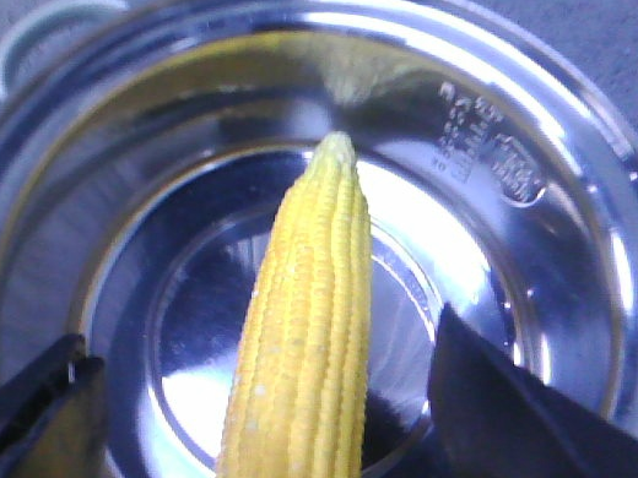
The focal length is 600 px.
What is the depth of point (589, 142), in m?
0.200
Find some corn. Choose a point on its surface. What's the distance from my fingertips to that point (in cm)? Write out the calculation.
Where the fingertips would meet: pixel (266, 374), depth: about 11.7 cm
Corn: pixel (288, 461), depth: about 19.3 cm
Ahead = object depth - fingertip depth = 19.3 - 11.7 = 7.6 cm
Right of the fingertips: about 0.9 cm
Down from the fingertips: about 4.8 cm
Straight-line distance = sqrt(ahead^2 + right^2 + down^2) = sqrt(7.6^2 + 0.9^2 + 4.8^2) = 9.0 cm
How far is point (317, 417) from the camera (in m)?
0.203
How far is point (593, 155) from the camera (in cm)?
19.9
